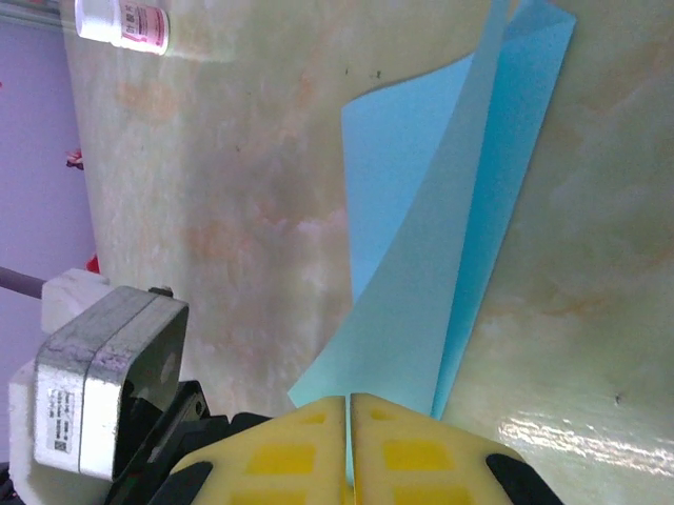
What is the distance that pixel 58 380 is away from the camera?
10.0cm

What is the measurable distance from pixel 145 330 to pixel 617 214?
123 mm

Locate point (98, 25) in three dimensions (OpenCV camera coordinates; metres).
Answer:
(-0.151, -0.143, 0.254)

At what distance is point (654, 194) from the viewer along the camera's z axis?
3.31 inches

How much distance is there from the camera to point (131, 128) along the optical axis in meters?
0.378

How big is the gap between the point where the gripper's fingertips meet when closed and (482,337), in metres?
0.050

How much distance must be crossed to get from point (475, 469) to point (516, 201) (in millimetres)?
70

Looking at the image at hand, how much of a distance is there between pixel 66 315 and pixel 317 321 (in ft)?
0.311

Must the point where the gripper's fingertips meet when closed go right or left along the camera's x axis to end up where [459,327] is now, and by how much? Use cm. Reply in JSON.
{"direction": "right", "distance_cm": 3.5}

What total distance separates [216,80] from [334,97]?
0.109 m

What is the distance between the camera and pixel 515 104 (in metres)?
0.103

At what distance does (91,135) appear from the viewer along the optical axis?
52.4 cm

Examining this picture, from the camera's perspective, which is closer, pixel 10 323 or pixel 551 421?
pixel 551 421

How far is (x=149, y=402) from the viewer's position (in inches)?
4.92

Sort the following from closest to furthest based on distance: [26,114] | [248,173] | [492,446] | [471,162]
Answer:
[492,446] < [471,162] < [248,173] < [26,114]

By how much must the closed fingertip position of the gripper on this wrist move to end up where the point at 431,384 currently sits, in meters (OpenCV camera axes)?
(0.029, 0.007, 0.043)

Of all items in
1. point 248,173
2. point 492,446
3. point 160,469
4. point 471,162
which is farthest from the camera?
point 248,173

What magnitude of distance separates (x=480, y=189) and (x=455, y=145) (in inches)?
0.61

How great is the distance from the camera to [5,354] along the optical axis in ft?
1.879

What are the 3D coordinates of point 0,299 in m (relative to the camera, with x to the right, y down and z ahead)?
(-0.483, 0.066, 0.577)

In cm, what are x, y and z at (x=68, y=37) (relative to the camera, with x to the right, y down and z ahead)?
(-37.8, -30.1, 56.6)

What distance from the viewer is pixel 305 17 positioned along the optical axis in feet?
0.537

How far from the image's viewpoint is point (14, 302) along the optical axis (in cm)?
58.5

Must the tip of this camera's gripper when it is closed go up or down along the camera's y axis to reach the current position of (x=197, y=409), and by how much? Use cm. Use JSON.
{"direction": "down", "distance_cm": 3.7}

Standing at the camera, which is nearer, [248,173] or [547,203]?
[547,203]

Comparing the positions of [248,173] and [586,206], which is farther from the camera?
[248,173]

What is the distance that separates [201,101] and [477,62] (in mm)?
191
